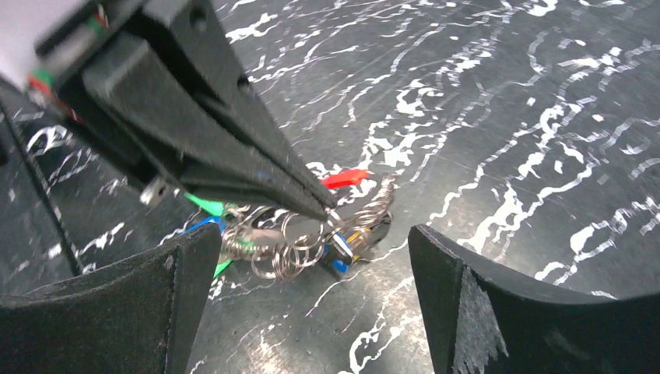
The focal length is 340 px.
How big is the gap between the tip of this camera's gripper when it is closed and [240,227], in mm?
105

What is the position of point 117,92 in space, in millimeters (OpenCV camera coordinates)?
(-67, -31, 104)

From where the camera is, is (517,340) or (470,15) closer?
(517,340)

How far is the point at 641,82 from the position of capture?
1.045ft

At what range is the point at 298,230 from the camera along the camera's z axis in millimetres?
218

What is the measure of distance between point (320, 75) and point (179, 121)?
238 millimetres

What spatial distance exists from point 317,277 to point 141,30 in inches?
8.00

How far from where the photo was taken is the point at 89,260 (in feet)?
0.93

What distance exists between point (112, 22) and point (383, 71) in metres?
0.27

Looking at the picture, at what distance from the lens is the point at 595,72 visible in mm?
326

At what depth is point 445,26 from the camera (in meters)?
0.36

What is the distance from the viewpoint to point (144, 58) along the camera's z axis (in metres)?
0.11

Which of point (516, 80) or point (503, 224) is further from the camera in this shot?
point (516, 80)

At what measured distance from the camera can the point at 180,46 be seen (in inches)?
4.63

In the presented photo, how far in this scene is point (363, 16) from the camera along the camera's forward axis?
0.37 metres

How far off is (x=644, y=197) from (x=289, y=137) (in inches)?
12.08

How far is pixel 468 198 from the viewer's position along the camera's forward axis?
285 millimetres

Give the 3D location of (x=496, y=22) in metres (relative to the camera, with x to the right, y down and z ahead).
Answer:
(0.176, -0.179, 0.356)

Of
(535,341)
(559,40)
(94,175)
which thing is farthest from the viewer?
(559,40)

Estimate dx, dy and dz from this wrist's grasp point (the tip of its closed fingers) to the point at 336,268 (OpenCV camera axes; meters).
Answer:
(0.013, 0.044, 0.118)

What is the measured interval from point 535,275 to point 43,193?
0.43m

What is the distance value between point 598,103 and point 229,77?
0.34 meters

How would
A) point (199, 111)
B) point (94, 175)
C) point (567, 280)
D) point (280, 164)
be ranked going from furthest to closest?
point (94, 175), point (567, 280), point (280, 164), point (199, 111)

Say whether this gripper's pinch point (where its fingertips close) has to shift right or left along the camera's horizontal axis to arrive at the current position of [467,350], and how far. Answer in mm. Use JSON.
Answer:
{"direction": "right", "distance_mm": 44}

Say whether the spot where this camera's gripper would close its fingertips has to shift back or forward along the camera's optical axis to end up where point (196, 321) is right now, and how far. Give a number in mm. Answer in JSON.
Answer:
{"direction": "back", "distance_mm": 28}

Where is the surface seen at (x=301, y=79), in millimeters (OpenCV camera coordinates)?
(-29, -113, 341)

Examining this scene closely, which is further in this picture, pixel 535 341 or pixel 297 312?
pixel 297 312
